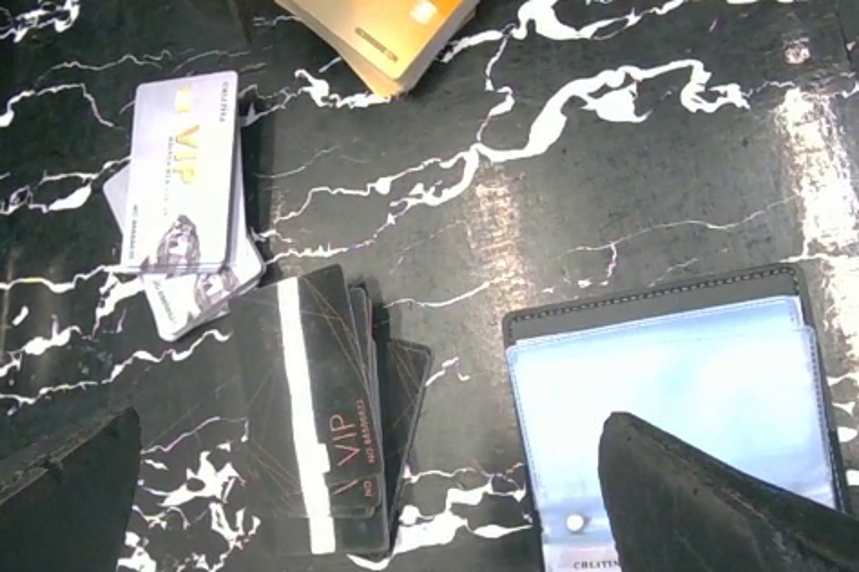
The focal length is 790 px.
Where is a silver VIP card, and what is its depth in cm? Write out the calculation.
Position in the image: (174, 225)
Endpoints: (175, 273), (183, 78)
Span in the image = sqrt((183 - 175)**2 + (273 - 78)**2) = 195 px
Real span ~ 8.9 cm
Distance from the camera = focal length * real span / span in the image = 790 * 8.9 / 195 = 36.1 cm
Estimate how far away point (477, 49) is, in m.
0.321
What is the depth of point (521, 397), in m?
0.283
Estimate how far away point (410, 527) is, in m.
0.307
